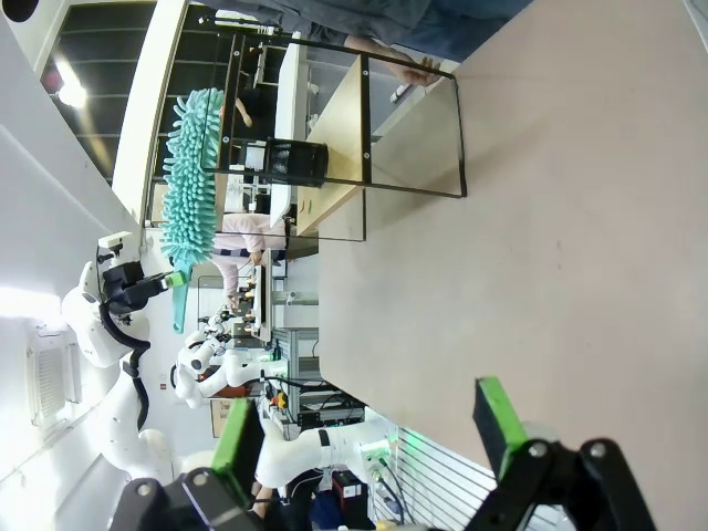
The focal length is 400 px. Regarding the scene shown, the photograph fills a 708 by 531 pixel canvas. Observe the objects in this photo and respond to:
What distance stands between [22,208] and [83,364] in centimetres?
182.0

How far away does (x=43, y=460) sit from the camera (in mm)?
2005

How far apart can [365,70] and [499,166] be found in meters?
0.226

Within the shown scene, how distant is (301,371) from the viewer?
8.230 feet

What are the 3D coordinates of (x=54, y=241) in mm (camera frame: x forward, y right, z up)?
(2554, -2417, 260)

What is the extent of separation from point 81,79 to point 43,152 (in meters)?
3.689

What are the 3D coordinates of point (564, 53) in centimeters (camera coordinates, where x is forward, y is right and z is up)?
(35.1, 23.4, 24.5)

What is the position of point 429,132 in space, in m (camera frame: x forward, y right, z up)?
(0.643, 0.128, 0.242)

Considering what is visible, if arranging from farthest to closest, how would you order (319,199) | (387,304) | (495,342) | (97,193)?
(97,193)
(387,304)
(319,199)
(495,342)

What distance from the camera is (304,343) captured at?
2703 millimetres

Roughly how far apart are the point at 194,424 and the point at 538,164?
605.0cm

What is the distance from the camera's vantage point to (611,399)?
0.308 metres

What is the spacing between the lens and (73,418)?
9.103 ft

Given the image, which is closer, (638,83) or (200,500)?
(200,500)

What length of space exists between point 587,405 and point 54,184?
345.2 cm

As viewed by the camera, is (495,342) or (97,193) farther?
(97,193)

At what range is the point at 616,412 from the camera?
299 mm

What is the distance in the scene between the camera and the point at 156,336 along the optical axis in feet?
17.519

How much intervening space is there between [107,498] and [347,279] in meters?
4.201

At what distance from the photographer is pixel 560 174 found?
0.379 metres

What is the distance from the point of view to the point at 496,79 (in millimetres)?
470

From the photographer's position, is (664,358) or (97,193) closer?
(664,358)

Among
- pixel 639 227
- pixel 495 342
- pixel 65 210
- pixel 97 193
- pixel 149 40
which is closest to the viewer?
pixel 639 227
